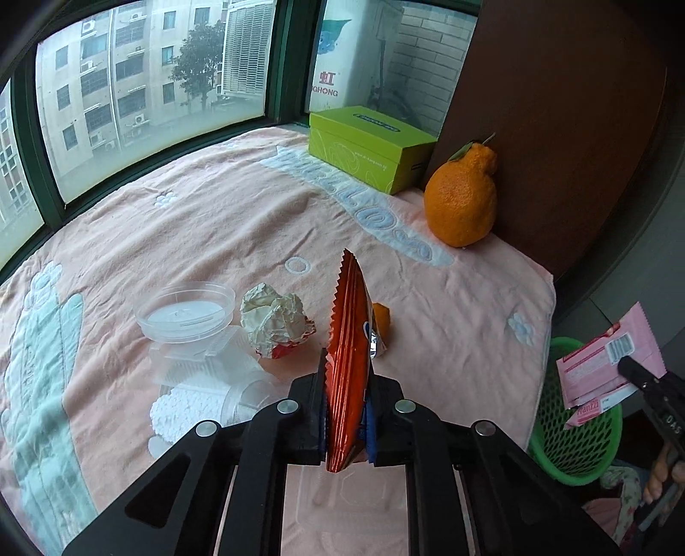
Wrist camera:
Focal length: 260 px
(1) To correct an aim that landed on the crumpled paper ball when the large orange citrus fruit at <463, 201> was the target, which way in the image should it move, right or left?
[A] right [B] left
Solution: [A] right
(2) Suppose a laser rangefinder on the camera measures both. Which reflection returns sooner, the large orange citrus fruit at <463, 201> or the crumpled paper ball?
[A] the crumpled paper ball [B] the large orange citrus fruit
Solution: [A] the crumpled paper ball
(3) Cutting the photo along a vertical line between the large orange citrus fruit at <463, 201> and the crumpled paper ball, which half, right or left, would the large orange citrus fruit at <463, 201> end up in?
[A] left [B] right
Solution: [B] right
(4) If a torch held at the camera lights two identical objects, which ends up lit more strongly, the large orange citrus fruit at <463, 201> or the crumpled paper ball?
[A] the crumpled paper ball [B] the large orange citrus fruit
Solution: [A] the crumpled paper ball
